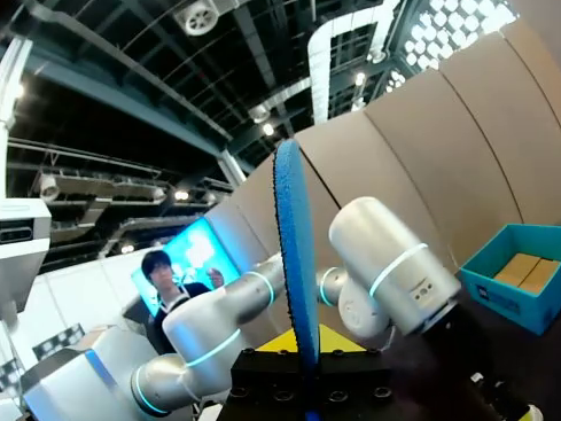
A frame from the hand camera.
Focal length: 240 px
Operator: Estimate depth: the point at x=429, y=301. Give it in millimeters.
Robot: 203mm.
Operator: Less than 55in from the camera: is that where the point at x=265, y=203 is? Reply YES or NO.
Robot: NO.
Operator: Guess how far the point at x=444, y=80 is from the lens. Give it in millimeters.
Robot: 1469mm.
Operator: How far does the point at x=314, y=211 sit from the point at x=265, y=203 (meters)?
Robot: 0.440m.
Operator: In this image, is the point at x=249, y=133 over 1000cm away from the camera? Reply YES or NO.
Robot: NO.
